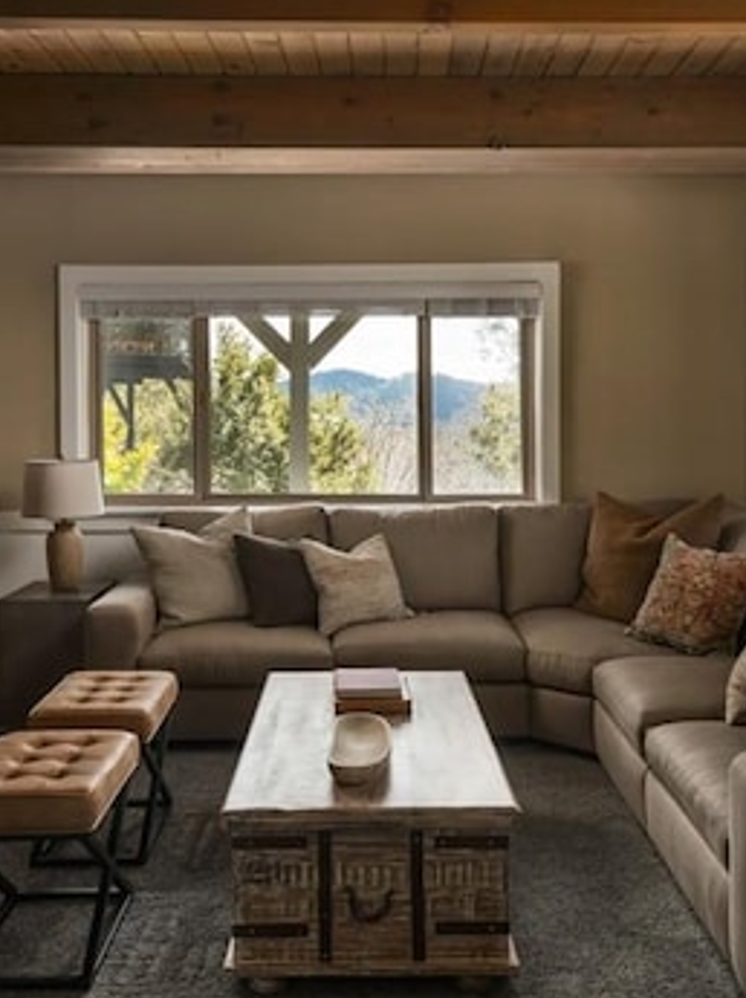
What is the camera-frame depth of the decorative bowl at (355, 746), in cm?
238.7
